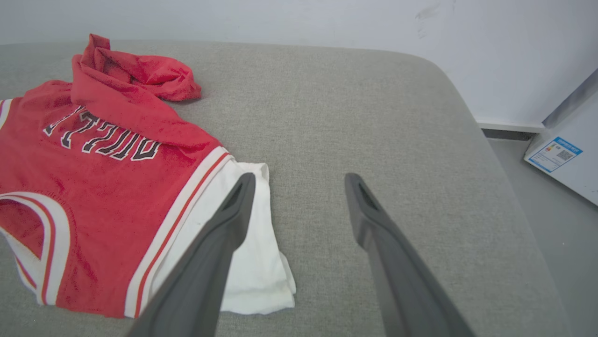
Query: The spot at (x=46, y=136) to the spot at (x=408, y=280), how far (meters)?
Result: 0.369
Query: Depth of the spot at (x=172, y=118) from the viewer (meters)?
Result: 0.246
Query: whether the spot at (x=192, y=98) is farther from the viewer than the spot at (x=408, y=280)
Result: yep
